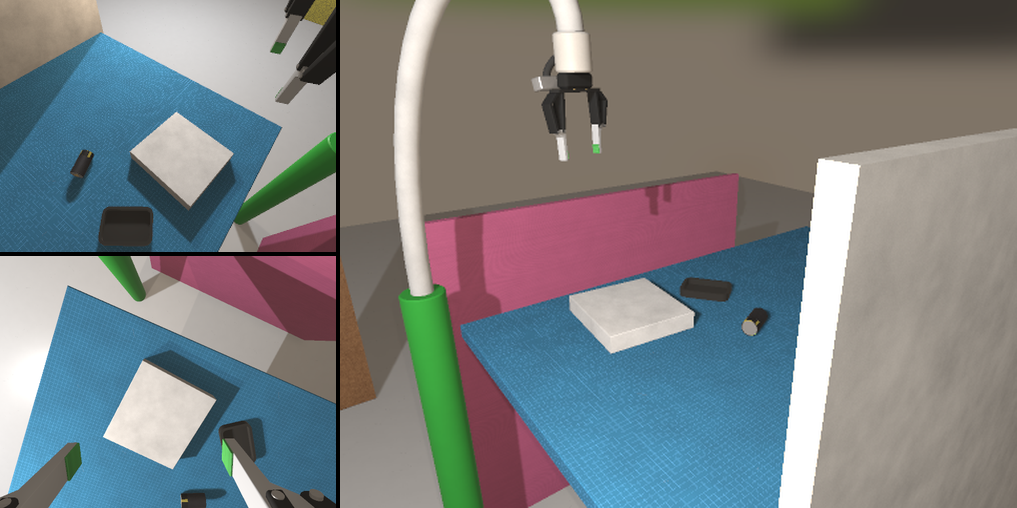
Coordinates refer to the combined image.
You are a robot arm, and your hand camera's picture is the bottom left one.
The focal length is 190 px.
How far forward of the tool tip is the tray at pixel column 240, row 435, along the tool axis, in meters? Roughly 0.317 meters ahead of the tips.
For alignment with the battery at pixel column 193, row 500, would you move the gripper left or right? Right, I think.
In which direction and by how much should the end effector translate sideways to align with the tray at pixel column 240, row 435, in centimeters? Estimate: 19.1 centimeters right.
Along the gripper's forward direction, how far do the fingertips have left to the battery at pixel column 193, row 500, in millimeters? 297 millimeters more.
